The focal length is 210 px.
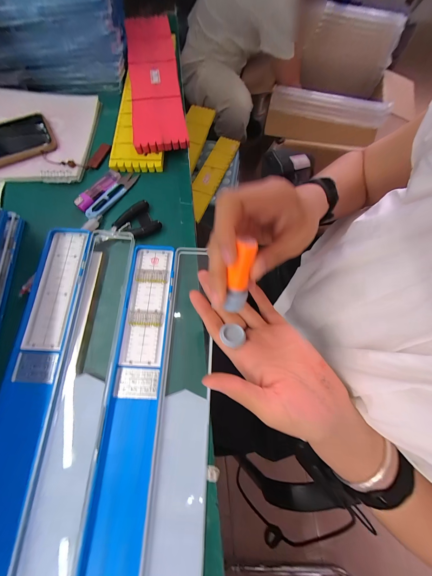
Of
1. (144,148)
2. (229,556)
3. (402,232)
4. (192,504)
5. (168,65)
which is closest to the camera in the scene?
(402,232)

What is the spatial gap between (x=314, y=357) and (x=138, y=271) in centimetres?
22.8

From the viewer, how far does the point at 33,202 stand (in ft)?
1.01

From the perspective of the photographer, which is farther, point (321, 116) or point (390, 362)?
point (321, 116)

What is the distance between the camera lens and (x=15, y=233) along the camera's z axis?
0.959 ft

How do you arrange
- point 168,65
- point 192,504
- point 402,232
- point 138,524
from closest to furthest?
1. point 402,232
2. point 192,504
3. point 138,524
4. point 168,65

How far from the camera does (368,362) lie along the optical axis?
19.6 centimetres

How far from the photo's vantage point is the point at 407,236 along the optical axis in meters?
0.18

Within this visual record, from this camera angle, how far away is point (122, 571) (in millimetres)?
219

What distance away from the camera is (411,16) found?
1203 mm

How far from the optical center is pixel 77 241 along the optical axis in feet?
0.90

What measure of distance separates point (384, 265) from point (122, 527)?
0.40m

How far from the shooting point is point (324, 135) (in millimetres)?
785

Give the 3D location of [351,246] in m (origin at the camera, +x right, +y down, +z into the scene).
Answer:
(0.142, -0.043, 0.224)

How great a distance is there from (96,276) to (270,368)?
0.760 ft

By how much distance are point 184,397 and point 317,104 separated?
3.140ft

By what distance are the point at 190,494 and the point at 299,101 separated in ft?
3.33

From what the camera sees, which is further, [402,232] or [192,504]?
[192,504]

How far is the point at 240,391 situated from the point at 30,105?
53.8 centimetres

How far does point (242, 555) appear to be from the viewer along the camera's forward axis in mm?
720

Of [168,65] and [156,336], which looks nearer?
[156,336]

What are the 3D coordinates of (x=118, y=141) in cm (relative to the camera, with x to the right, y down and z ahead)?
(-15.2, -23.0, 33.3)

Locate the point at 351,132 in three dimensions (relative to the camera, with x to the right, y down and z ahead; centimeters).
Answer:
(50.0, -57.4, 78.7)
